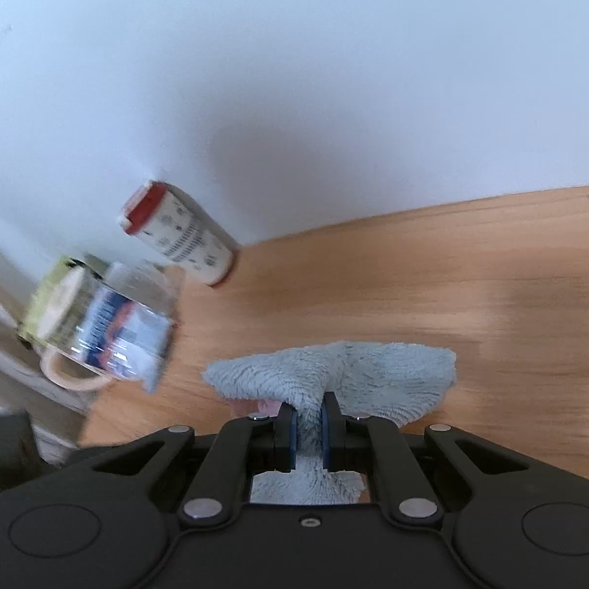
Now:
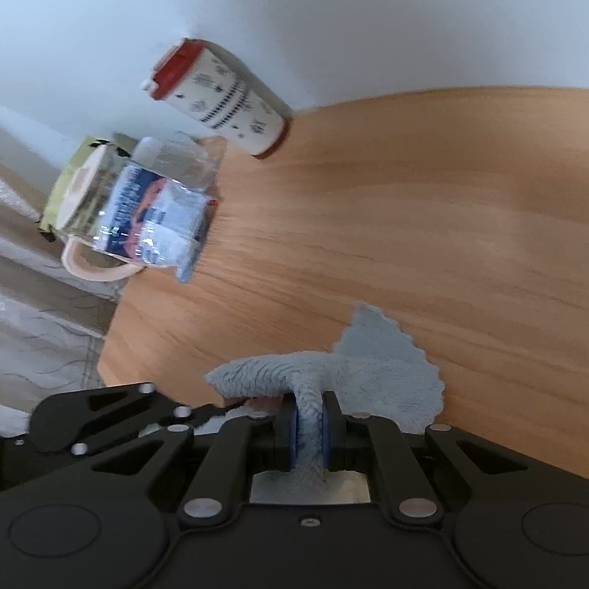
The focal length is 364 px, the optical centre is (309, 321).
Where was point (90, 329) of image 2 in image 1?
[60, 438]
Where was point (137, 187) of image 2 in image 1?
[111, 308]
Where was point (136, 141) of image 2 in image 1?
[106, 265]
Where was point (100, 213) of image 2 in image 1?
[78, 328]
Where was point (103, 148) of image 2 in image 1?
[80, 269]
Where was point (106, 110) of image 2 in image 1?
[81, 233]
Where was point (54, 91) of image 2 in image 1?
[37, 207]
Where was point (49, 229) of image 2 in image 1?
[28, 337]
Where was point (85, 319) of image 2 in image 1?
[55, 428]
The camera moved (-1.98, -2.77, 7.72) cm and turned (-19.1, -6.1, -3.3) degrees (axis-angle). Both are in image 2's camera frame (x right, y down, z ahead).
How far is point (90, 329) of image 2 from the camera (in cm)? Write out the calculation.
In image 1: (60, 438)
Lens distortion: too large to triangulate
Depth ≈ 101.4 cm
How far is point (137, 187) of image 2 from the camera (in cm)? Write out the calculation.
In image 1: (111, 308)
Lens distortion: too large to triangulate
Depth ≈ 43.9 cm
